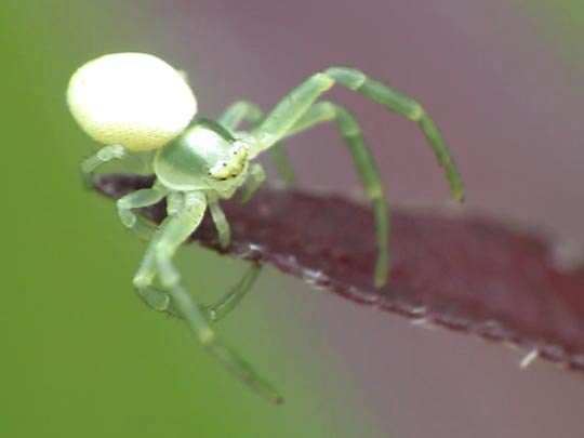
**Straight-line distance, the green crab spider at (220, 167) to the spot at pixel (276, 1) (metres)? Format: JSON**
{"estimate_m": 0.013}

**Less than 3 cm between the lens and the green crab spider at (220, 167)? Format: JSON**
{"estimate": false}

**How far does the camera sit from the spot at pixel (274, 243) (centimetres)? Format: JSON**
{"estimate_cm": 5.6}

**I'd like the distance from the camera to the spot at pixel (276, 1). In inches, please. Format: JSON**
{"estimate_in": 3.0}

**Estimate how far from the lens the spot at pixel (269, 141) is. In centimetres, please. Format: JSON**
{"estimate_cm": 6.8}

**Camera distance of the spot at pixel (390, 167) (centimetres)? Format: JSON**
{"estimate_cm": 7.5}

